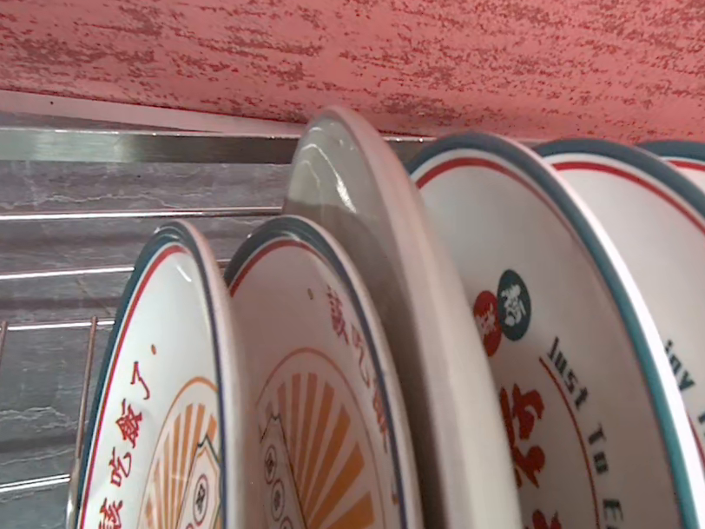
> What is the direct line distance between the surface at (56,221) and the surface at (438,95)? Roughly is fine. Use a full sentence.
The surface at (56,221) and the surface at (438,95) are 22 cm apart.
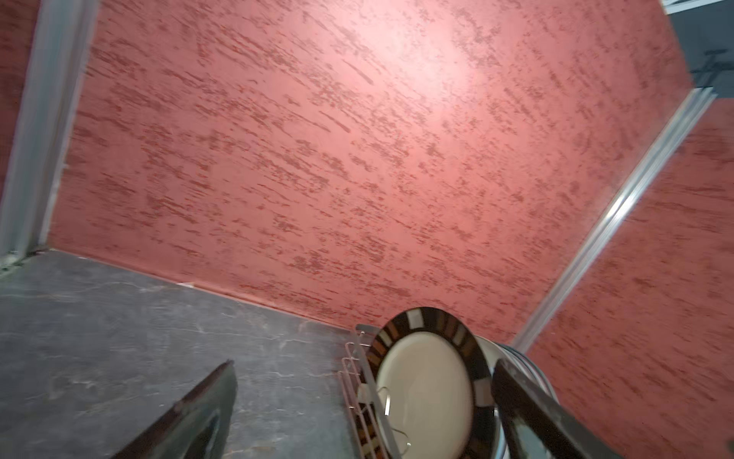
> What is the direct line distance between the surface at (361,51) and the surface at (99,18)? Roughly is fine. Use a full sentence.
The surface at (361,51) and the surface at (99,18) are 37 cm apart.
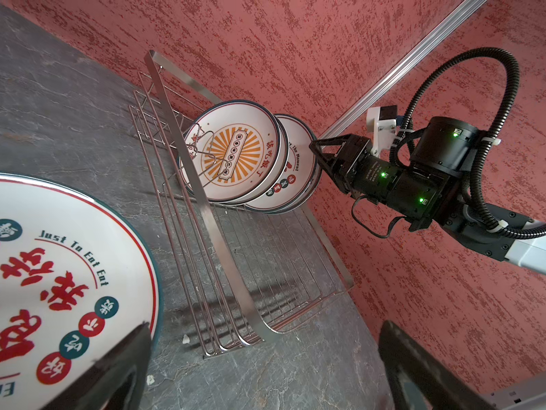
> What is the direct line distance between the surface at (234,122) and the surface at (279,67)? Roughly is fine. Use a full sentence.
The surface at (234,122) and the surface at (279,67) are 31 cm apart.
